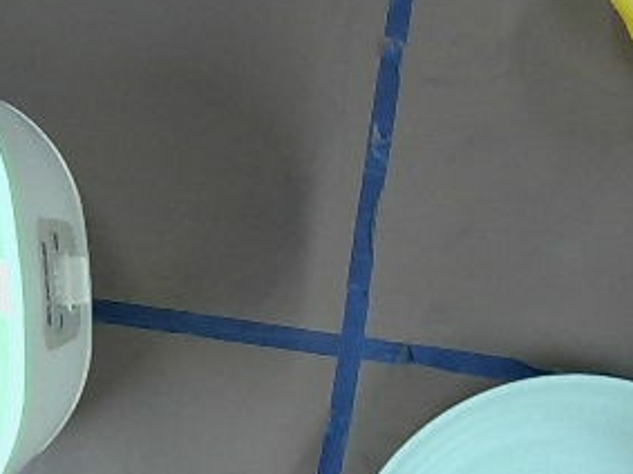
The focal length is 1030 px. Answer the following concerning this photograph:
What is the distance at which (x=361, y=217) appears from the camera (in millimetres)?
453

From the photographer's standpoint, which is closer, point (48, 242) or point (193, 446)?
point (48, 242)

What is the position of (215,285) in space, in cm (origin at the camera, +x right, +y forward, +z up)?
(-4.4, 45.2, -2.1)

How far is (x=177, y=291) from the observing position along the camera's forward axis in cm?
45.2

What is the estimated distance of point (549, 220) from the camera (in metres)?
0.455

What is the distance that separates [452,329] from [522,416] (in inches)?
1.89

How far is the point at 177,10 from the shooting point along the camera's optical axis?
1.485 feet

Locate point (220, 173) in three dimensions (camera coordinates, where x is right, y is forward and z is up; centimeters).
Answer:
(-4.2, 45.3, 2.8)

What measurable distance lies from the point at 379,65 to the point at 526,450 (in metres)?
0.179

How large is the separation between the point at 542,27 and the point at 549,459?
188 mm

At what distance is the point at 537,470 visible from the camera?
1.456 feet

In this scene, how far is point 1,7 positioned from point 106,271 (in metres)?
0.123

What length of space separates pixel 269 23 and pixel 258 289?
0.116 metres

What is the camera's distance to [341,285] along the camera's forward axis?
1.487 ft

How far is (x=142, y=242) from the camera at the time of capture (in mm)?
452

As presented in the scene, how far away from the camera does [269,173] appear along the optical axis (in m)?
0.453

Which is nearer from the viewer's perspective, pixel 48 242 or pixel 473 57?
pixel 48 242

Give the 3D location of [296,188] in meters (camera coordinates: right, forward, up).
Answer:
(-0.009, 0.453, 0.021)

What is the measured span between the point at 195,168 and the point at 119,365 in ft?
0.303

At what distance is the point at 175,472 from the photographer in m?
0.451
